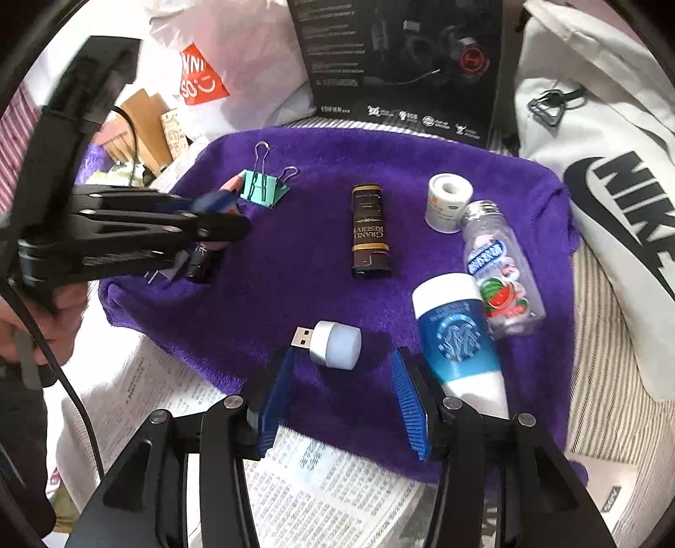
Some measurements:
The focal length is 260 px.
Can you measure the blue tube at (458, 337) to the USB light at (338, 345)? Measure in inches. Format: JSON
Answer: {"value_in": 2.2}
How far off is the USB light at (338, 345) from whoever took this picture? Measure in inches. Format: JSON
Answer: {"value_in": 4.8}
How far does the brown lighter at (369, 230) lie from the point of view of this shot? Measure in inches. Format: JSON
Answer: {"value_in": 6.4}
I'm checking: the blue tube at (458, 337) further than 2 inches from the camera? Format: JSON
Answer: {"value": true}
Could you estimate how far point (397, 197) is from the camera? Measure in inches. Format: JSON
Answer: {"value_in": 7.4}
Need to know the nearer one: point (228, 270) or point (360, 119). Format: JSON
Answer: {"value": "point (228, 270)"}
How much is the distance from point (339, 361) to point (360, 119)? Measure in inches. Format: JSON
Answer: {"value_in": 10.8}
What's the range from the camera to point (339, 361)? Measure in inches. Format: JSON
Answer: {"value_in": 4.8}
